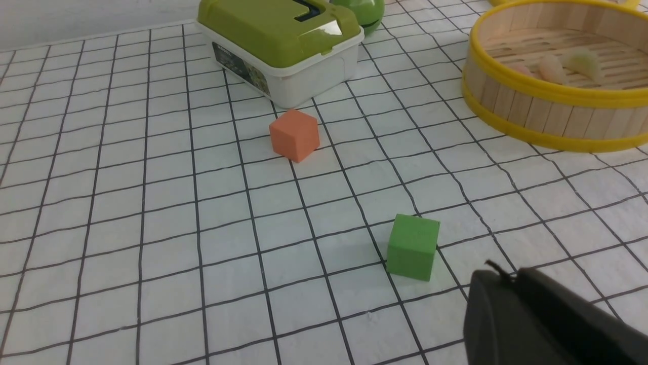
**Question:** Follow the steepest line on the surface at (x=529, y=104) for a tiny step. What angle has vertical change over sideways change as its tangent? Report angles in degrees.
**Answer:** 89

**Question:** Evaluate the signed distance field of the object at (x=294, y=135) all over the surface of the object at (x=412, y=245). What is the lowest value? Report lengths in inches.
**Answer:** 5.5

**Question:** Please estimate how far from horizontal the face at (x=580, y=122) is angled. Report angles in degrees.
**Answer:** 89

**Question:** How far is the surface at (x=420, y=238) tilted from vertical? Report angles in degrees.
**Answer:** 89

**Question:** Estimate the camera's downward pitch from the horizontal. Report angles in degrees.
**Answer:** 43

